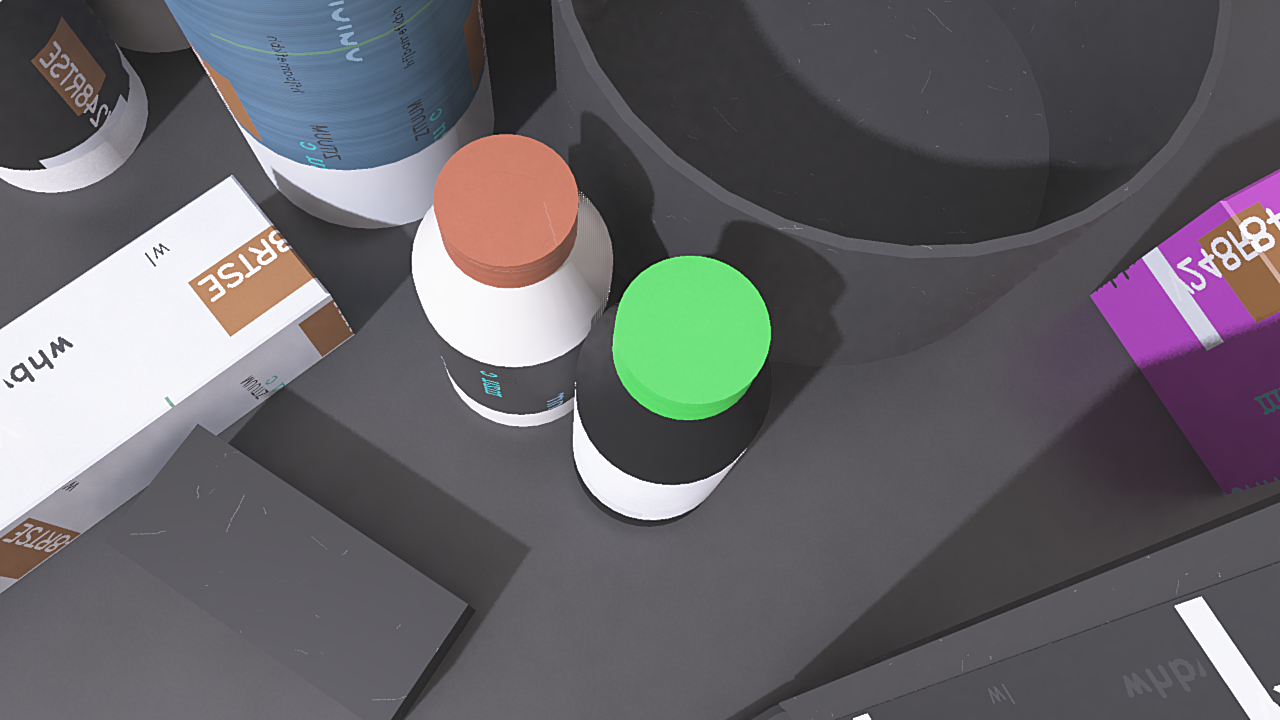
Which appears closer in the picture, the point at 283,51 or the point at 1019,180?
the point at 283,51

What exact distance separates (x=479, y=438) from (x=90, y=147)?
0.144 meters

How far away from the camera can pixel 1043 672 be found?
0.733ft

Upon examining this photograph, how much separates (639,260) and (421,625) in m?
0.117

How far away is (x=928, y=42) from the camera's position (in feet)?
1.184

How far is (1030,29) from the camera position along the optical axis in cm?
35.4

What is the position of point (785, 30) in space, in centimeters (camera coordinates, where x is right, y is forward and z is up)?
(4.9, 35.8, 11.0)

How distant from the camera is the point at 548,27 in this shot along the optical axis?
357 mm

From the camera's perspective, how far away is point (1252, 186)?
0.903 ft

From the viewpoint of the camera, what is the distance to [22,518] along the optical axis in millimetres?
268

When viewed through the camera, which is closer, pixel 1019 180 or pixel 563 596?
pixel 563 596

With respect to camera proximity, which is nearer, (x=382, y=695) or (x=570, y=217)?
(x=570, y=217)

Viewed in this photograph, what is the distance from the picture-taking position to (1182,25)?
279 millimetres

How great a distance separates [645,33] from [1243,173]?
20.6 cm

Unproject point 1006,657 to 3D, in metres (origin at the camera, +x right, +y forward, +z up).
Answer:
(0.079, 0.230, -0.064)

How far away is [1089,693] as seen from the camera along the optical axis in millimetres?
217

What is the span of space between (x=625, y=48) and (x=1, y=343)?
0.665 ft
